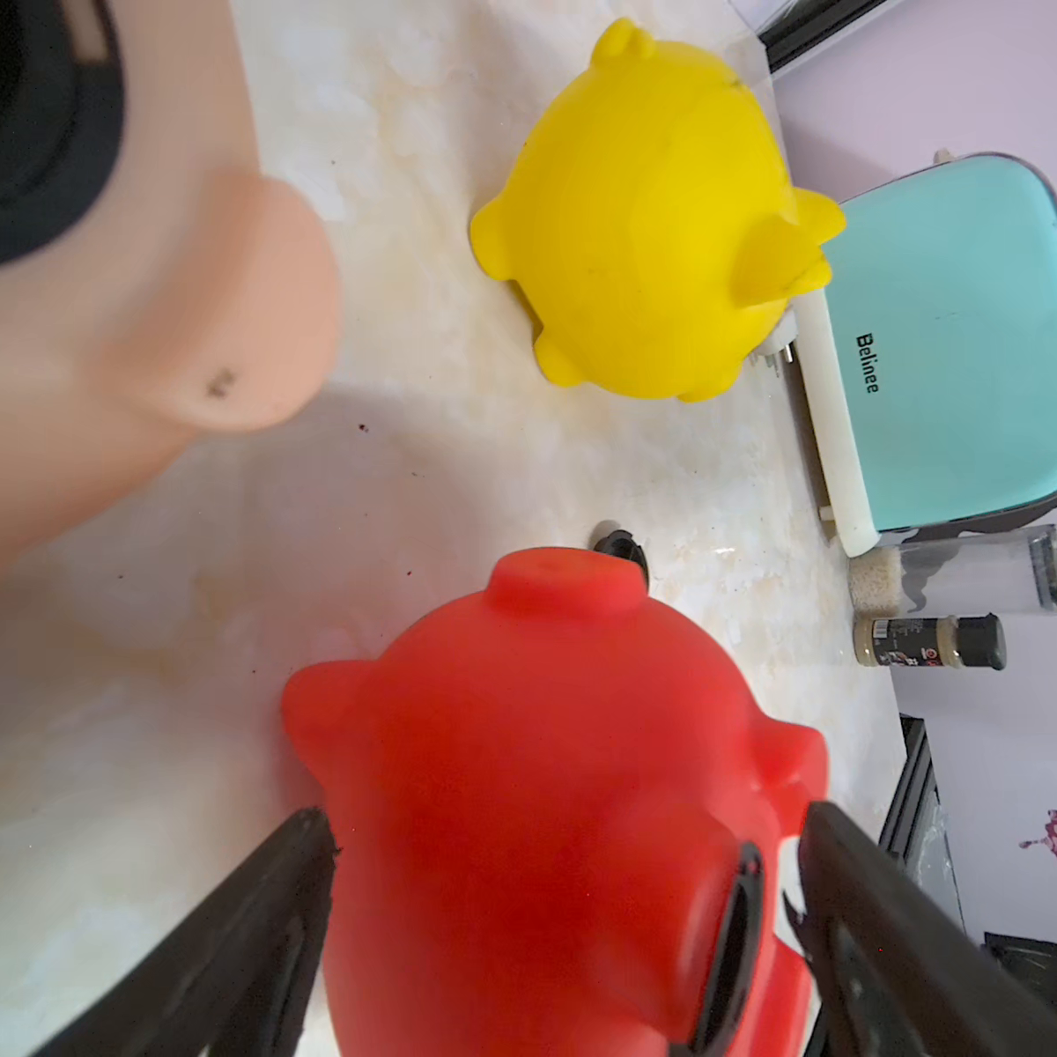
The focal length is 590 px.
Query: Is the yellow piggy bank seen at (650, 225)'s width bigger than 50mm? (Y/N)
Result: Y
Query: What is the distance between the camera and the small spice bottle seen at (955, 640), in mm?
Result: 478mm
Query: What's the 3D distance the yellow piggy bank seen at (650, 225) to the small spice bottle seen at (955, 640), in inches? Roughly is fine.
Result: 18in
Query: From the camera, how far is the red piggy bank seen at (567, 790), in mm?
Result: 96mm
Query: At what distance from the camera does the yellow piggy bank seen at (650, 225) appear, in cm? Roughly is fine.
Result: 19cm
